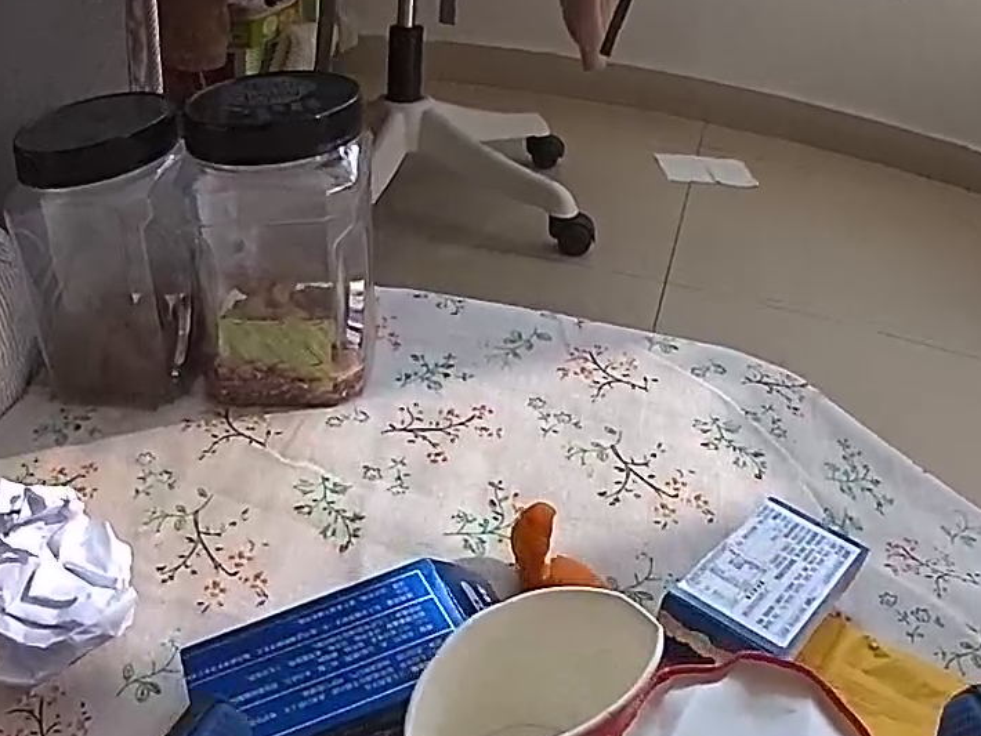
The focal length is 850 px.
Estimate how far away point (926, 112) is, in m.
1.60
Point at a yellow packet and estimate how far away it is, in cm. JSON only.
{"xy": [904, 713], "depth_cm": 32.5}
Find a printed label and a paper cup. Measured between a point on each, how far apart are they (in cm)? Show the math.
Printed label: at (768, 569), depth ≈ 36.7 cm
Paper cup: at (524, 725), depth ≈ 24.2 cm
Difference across the image ≈ 10.2 cm
Depth difference = 36.7 - 24.2 = 12.5 cm
Straight-line distance = sqrt(difference across the image^2 + depth difference^2) = sqrt(10.2^2 + 12.5^2) = 16.1 cm
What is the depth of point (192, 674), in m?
0.27
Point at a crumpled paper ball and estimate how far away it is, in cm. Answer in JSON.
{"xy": [40, 562], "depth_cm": 28.5}
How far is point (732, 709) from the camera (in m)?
0.24
